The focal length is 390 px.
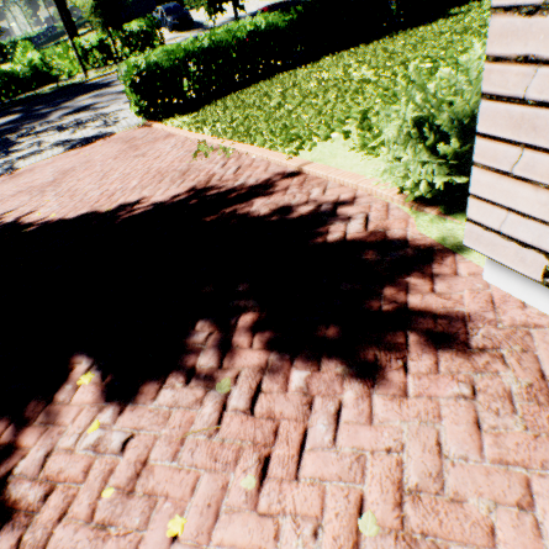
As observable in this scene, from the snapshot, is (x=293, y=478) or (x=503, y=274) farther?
(x=503, y=274)

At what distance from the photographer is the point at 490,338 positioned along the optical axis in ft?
8.32

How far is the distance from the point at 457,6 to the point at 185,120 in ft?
36.7

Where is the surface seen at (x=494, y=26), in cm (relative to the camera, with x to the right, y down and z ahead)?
(101, -116, 188)

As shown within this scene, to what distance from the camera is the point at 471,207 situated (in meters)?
2.52

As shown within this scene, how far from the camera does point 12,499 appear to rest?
2219 millimetres

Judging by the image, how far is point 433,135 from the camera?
3239mm

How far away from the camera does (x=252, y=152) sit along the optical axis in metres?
6.00

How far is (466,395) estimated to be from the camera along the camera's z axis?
7.50ft

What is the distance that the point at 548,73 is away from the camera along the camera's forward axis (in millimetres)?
1805

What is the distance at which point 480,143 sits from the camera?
225 cm

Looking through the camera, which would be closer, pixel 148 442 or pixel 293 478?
pixel 293 478

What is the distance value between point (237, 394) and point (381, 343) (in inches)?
37.9

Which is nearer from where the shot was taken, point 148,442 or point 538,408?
point 538,408

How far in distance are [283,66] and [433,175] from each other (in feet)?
39.2

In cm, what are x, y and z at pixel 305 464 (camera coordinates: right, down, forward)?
(14, 95, 213)

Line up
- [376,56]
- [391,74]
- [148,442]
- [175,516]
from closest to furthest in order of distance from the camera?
1. [175,516]
2. [148,442]
3. [391,74]
4. [376,56]

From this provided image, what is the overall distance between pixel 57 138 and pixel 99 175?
253 inches

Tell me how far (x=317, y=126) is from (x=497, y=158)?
4.25 meters

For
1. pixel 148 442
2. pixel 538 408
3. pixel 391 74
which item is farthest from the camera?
pixel 391 74

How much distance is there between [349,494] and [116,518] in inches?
46.4

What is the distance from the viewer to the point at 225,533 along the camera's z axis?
1.94 meters

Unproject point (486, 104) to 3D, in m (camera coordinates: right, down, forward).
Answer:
(1.07, -0.89, 2.10)
